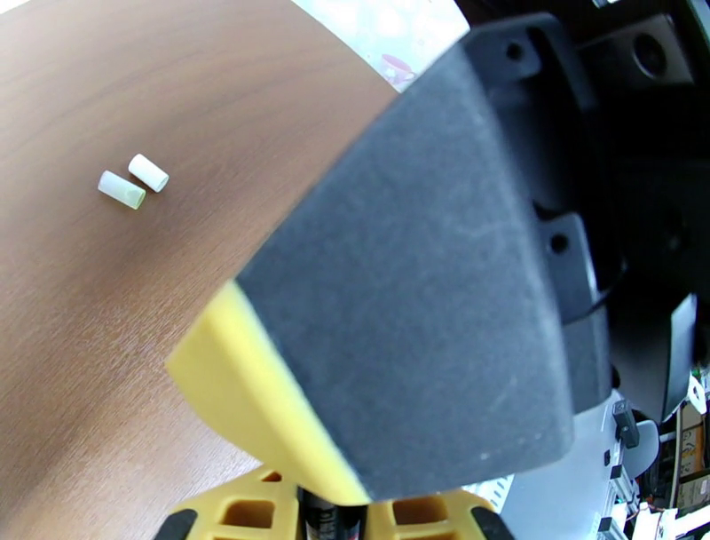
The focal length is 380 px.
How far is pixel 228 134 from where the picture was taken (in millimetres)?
302

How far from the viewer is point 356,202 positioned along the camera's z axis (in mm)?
33

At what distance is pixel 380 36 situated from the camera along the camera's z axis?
0.516 m

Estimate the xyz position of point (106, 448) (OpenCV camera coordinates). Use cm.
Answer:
(-13.5, 9.7, 17.0)

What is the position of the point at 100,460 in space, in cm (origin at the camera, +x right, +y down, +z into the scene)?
(-13.8, 10.4, 16.4)

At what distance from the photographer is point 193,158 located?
27.4 cm

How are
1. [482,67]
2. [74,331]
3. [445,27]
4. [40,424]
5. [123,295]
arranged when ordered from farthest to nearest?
[445,27] → [123,295] → [74,331] → [40,424] → [482,67]

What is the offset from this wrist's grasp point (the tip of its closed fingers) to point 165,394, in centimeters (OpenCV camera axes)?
(-10.7, 2.0, 11.3)

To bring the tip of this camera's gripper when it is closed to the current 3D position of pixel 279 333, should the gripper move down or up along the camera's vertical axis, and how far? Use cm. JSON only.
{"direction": "up", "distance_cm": 4.3}

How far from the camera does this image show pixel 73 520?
137 millimetres

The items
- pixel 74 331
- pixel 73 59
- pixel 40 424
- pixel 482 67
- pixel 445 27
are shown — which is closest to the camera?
pixel 482 67

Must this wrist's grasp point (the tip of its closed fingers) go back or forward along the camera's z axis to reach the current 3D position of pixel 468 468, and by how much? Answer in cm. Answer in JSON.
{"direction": "back", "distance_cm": 5.2}

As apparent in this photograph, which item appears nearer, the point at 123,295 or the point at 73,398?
the point at 73,398

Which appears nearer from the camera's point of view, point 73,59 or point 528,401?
point 528,401

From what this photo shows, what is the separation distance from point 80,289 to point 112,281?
2.3 centimetres

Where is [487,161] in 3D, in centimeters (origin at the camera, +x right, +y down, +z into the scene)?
(1.3, -1.1, 3.0)

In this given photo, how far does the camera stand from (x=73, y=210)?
8.10 inches

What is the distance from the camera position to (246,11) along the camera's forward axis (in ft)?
1.296

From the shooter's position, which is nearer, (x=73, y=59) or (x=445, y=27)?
(x=73, y=59)

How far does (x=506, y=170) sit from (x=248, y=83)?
381 mm

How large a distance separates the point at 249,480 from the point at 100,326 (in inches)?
6.87

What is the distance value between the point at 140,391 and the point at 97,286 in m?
0.072

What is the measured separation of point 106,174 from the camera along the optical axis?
216 mm

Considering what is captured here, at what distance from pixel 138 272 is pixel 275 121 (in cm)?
20.4

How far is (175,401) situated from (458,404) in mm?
211

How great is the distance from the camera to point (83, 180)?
8.50 inches

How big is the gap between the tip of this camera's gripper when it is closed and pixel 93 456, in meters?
0.170
